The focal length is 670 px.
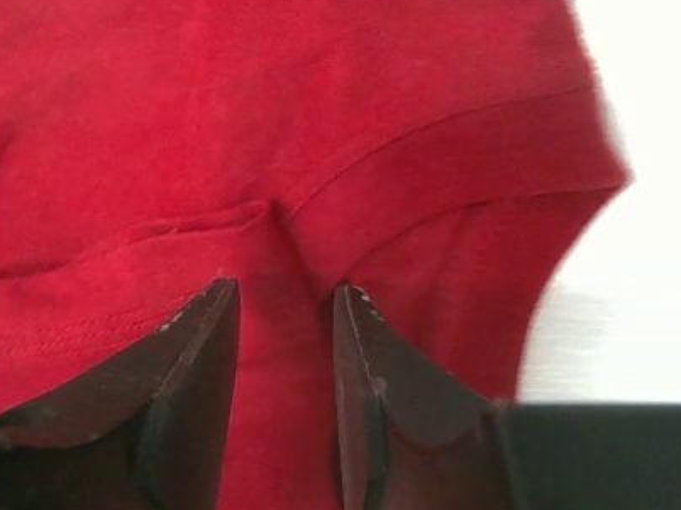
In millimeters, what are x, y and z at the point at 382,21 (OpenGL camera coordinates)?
(9, 52, -147)

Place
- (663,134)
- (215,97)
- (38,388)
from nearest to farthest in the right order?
(663,134) < (215,97) < (38,388)

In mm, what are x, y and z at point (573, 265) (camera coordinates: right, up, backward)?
(52, -2, -152)

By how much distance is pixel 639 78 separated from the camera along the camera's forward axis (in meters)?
0.14

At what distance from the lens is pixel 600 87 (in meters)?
0.14

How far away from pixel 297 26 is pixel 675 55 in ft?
0.26

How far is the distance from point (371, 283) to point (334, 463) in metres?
0.05

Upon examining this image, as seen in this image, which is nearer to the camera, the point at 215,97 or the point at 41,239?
the point at 215,97

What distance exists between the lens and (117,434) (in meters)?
0.07

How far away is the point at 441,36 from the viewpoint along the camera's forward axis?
0.14 m

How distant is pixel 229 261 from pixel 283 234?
0.02m

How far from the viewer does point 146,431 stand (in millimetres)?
77

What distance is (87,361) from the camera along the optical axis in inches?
7.36

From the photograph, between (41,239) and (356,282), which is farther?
(41,239)

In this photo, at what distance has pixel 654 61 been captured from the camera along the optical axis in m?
0.14

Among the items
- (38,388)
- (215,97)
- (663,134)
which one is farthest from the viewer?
(38,388)

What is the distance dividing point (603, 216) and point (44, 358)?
0.15 m

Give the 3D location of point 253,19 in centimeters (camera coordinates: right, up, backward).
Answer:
(-2.1, 5.6, -15.5)

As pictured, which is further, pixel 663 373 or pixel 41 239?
pixel 41 239

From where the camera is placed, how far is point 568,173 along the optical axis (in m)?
0.14

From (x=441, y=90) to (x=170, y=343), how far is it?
0.266 ft

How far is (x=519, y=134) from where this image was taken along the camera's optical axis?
145mm
